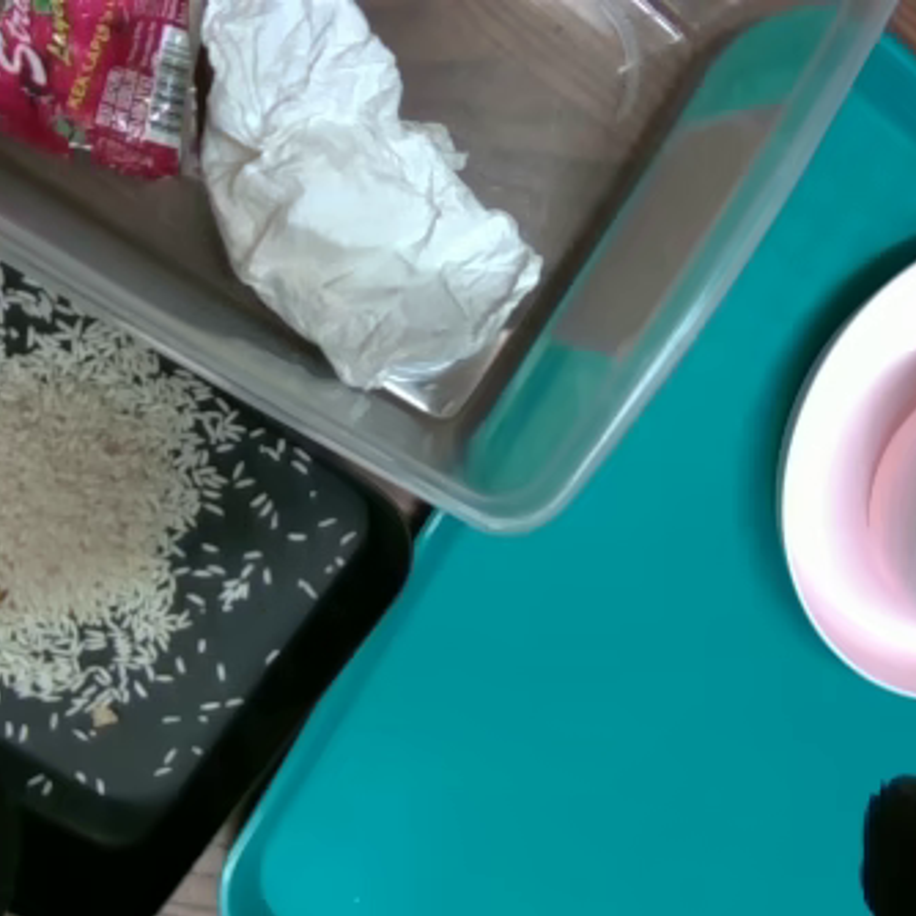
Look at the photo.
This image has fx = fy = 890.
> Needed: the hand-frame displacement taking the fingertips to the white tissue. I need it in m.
left: 0.021 m, up: 0.023 m, forward: 0.189 m
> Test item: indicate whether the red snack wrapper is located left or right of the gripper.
left
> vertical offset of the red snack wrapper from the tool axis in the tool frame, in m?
up: 0.070 m
